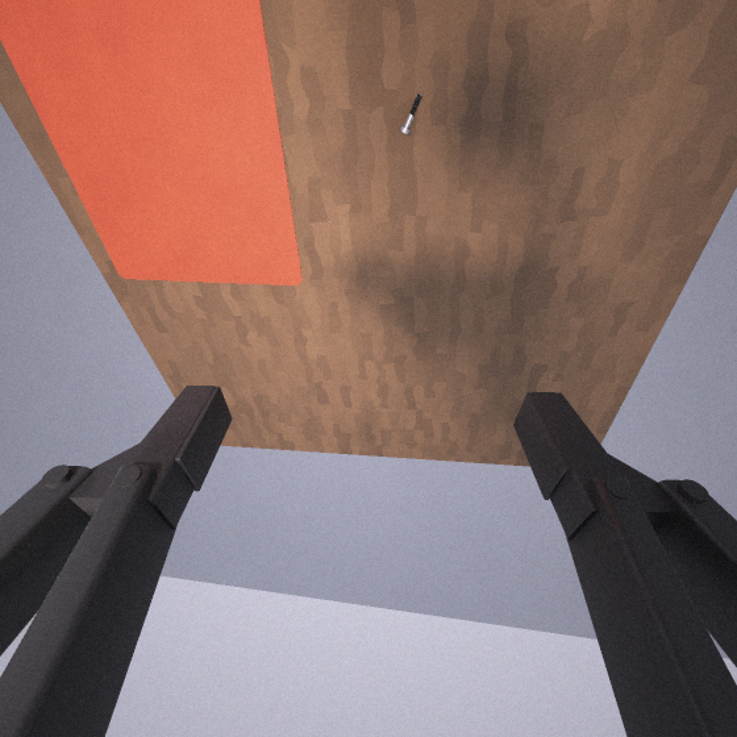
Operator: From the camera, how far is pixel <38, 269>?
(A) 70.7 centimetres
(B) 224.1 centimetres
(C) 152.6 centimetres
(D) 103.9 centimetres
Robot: (C) 152.6 centimetres
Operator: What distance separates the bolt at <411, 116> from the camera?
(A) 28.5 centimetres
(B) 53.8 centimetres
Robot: (A) 28.5 centimetres
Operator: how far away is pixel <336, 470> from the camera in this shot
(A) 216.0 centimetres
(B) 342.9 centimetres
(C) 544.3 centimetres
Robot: (A) 216.0 centimetres
